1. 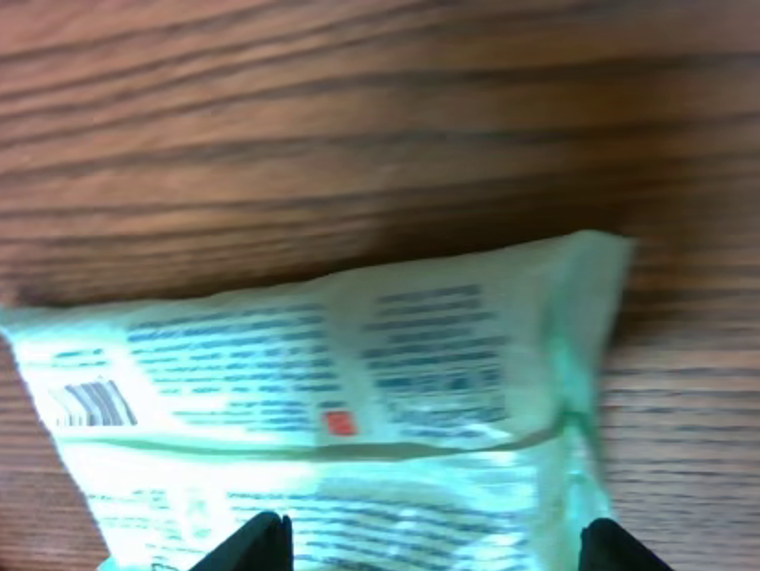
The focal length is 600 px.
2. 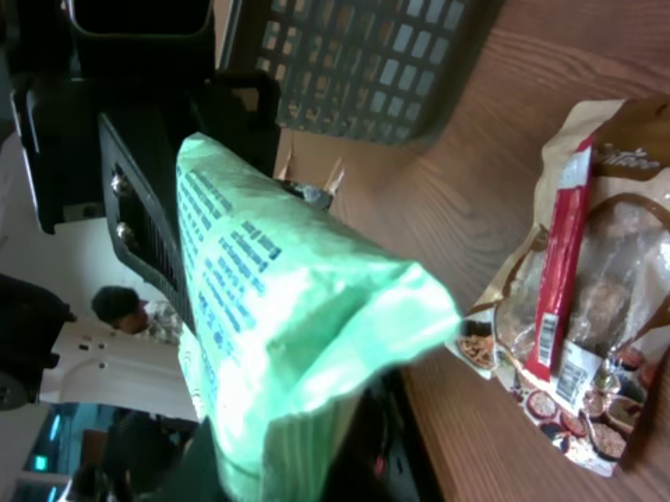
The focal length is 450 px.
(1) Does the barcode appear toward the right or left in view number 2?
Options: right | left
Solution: right
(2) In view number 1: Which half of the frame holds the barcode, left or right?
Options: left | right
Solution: left
